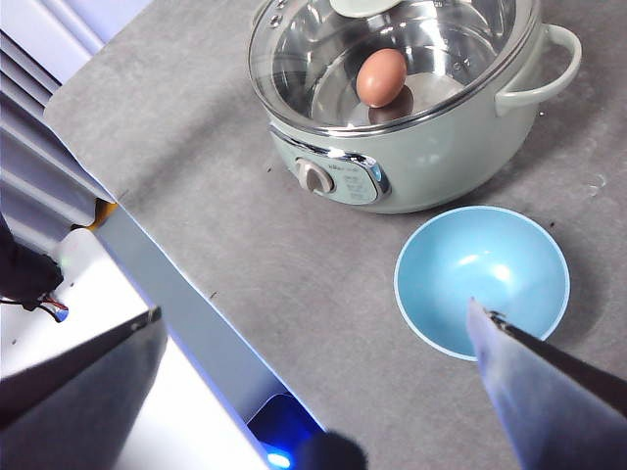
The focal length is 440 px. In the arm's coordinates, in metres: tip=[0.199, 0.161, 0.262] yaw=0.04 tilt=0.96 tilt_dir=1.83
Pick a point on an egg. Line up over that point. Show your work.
Egg: at (380, 76)
Where the gripper would land: (413, 434)
Gap right in the picture: about 0.010 m (as if seen from straight overhead; perspective puts the point's pixel left of the landing spot)
Gap up in the picture: about 0.285 m
Picture right, in the arm's axes = (cos(yaw), sin(yaw)) = (cos(0.04), sin(0.04)) = (0.999, 0.040)
Picture up, in the arm's axes = (-sin(yaw), cos(yaw)) = (-0.040, 0.999)
Move = gap right * picture right + gap up * picture up = 0.010 * (0.999, 0.040) + 0.285 * (-0.040, 0.999) = (-0.001, 0.285) m
Goal = tip + move = (0.199, 0.161) + (-0.001, 0.285) = (0.198, 0.446) m
Length of the move = sqrt((-0.001)^2 + 0.285^2) = 0.285 m
Lined up before the move (within 0.02 m)? 0.285 >= 0.02, so no
